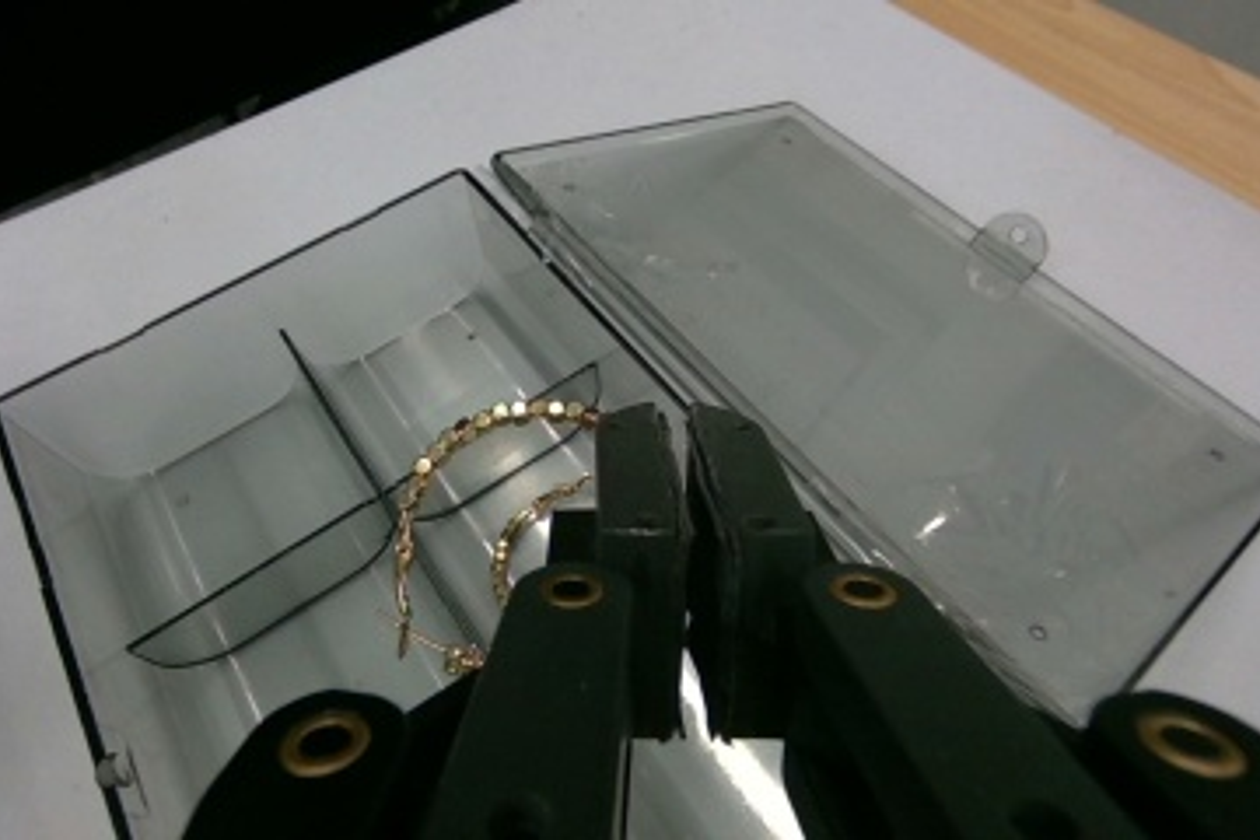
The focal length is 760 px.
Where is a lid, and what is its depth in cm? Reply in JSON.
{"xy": [1023, 463], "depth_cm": 17.6}
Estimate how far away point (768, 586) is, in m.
0.076
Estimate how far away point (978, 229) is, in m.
0.232
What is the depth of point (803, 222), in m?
0.236
